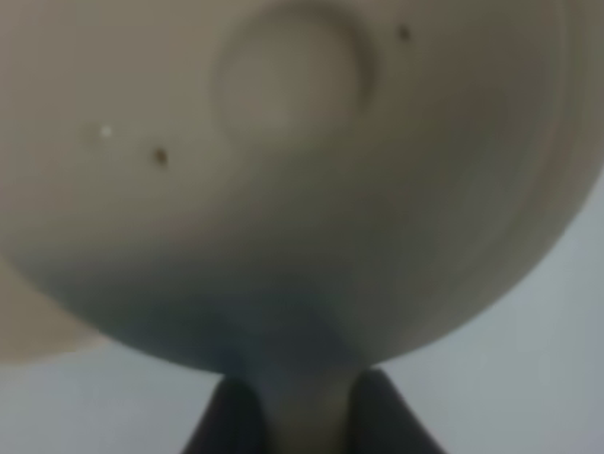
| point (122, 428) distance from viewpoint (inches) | 11.0 |
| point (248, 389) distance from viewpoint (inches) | 4.4 |
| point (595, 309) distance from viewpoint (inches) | 11.9 |
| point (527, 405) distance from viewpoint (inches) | 12.1 |
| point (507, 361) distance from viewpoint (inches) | 11.9 |
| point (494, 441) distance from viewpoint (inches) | 12.1 |
